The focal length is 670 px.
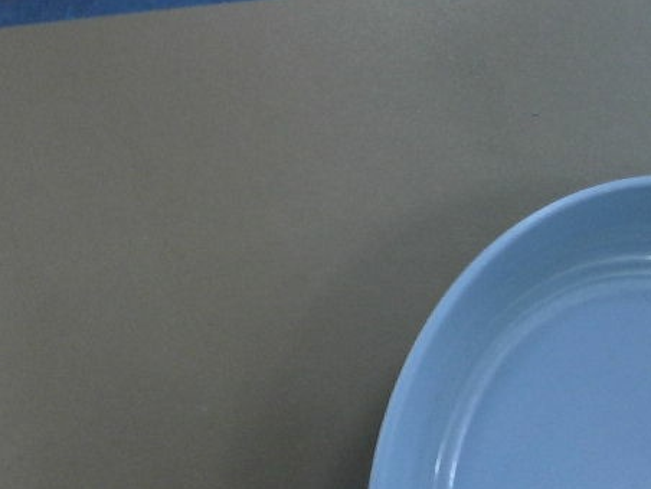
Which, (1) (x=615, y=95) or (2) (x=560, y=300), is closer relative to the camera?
(2) (x=560, y=300)

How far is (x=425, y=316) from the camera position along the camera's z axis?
0.630 feet

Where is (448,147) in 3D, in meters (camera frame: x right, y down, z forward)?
(0.038, -0.030, 0.209)

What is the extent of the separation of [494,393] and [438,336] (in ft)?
0.093

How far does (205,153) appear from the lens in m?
0.193

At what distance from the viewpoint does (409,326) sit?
19.0cm

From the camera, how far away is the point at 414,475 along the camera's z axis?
6.44 inches

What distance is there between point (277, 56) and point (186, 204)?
5.5 centimetres

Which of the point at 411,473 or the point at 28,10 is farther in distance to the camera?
the point at 28,10

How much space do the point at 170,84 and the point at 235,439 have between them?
0.102m

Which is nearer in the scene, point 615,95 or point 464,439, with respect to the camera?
point 464,439

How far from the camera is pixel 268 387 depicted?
17.8 centimetres

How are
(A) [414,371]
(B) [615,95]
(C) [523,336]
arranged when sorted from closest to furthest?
(A) [414,371] → (C) [523,336] → (B) [615,95]

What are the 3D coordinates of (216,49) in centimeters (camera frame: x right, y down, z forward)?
(-3.3, -5.8, 20.3)

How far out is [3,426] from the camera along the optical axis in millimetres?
163

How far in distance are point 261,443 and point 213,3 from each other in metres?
0.131

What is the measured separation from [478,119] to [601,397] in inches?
3.62

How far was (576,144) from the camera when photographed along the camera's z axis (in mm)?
218

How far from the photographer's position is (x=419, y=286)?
19.4cm

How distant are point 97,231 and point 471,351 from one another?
105 mm

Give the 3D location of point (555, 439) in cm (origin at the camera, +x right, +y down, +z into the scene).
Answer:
(6.2, 5.3, 18.0)

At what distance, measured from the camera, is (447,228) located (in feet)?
0.659

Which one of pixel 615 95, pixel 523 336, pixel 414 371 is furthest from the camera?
pixel 615 95
